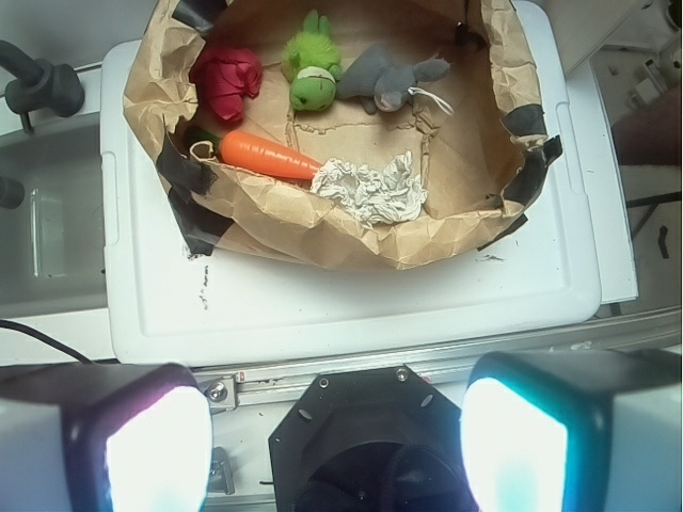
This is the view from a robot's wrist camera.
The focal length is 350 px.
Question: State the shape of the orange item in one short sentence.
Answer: It is long and tapers to a narrow end.

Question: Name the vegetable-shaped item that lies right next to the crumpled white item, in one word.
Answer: Carrot

Question: How far does the gray animal @ (386, 77) sit from the spot at pixel (403, 48)? (in cm)
Answer: 6.0

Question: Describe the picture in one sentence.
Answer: A brown paper bag with its top open sits on a white plastic lid and holds a toy carrot, green and gray plush toys, a crumpled red item and a crumpled white item.

